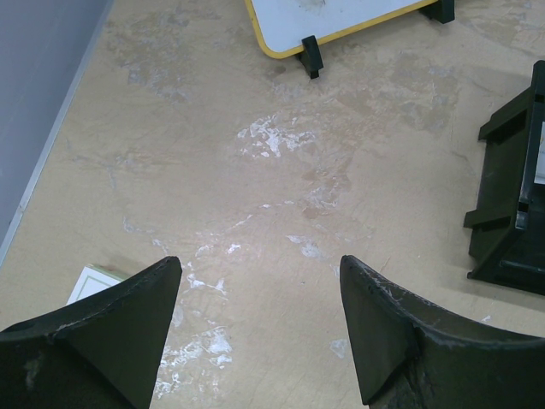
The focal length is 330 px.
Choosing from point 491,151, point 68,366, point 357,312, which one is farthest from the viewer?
point 491,151

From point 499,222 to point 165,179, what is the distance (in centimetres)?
30.2

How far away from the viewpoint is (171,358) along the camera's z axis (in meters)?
0.305

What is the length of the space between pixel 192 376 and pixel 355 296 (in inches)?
9.57

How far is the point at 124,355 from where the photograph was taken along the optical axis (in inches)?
3.64

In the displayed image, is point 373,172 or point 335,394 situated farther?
point 373,172

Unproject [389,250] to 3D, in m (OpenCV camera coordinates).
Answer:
(0.111, 0.044, 0.314)

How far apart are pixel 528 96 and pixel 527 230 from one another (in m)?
0.127

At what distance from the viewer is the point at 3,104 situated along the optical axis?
32.0cm

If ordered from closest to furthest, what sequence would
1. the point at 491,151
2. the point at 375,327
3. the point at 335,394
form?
the point at 375,327 → the point at 335,394 → the point at 491,151

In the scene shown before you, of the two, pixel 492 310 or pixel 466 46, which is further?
pixel 466 46

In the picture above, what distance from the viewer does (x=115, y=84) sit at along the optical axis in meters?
0.360

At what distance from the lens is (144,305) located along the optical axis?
0.106m

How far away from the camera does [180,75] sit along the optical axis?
1.174 feet

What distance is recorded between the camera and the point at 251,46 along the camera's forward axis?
14.18 inches

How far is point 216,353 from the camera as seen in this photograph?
0.304 meters

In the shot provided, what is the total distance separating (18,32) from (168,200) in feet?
0.685

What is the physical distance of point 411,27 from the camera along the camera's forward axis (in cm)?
35.6

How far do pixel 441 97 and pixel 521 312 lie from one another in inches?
8.72

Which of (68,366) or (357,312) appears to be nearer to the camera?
(68,366)

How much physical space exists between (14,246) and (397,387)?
384 millimetres

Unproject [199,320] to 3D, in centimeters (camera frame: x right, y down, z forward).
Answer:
(-6.8, 10.8, 31.0)

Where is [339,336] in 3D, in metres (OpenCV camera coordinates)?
(0.061, 0.121, 0.302)
